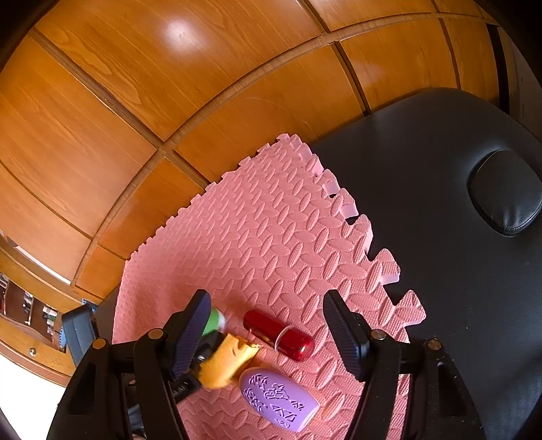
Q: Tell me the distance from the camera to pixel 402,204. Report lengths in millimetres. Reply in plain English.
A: The z-distance from the camera to pixel 402,204 is 178mm.
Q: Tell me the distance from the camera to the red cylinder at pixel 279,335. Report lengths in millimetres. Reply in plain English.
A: The z-distance from the camera to the red cylinder at pixel 279,335 is 168mm.
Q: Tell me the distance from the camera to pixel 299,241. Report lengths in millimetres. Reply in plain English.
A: The z-distance from the camera to pixel 299,241 is 225mm.
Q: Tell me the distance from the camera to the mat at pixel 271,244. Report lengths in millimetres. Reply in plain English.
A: The z-distance from the camera to the mat at pixel 271,244 is 246mm.
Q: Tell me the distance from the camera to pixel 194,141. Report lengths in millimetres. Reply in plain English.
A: The z-distance from the camera to pixel 194,141 is 353mm.
